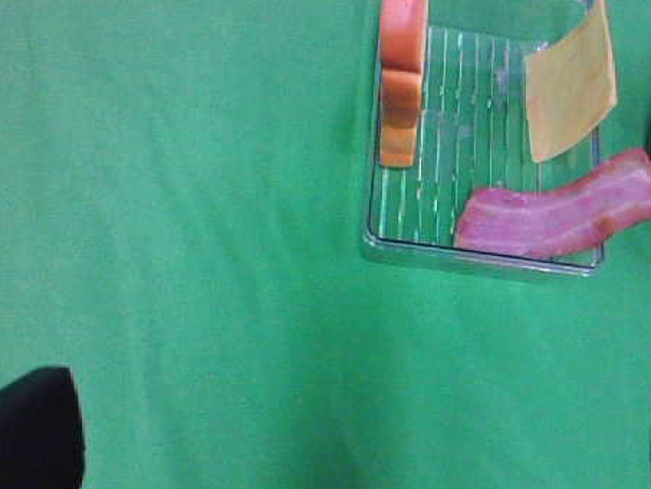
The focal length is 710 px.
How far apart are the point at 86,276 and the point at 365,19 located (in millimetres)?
241

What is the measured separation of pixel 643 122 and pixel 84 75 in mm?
362

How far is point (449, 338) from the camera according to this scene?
40.8 centimetres

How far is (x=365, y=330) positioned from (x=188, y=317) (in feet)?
0.321

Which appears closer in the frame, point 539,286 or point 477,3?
point 539,286

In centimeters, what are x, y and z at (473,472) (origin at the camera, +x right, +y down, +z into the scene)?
(8.1, 12.4, 38.7)

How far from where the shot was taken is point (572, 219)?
0.403 meters

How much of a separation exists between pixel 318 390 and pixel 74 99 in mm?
220

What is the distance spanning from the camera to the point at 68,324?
0.384 meters

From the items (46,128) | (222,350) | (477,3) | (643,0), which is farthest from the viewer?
(643,0)

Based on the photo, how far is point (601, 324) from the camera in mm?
422

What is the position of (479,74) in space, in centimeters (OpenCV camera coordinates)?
(10.3, -11.4, 46.7)

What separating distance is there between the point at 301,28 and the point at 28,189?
19.3 centimetres

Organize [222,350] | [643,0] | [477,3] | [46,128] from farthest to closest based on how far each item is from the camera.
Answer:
[643,0] > [477,3] > [46,128] > [222,350]

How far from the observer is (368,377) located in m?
0.395

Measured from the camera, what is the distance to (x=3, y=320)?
38.1 cm

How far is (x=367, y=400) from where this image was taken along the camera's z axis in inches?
15.40

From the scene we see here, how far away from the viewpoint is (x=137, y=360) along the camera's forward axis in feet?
1.256

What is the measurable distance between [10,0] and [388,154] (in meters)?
0.246

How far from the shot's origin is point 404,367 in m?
0.399

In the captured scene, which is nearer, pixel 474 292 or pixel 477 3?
pixel 474 292

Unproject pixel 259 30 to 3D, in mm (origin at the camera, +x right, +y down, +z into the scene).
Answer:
(-42, -137, 457)
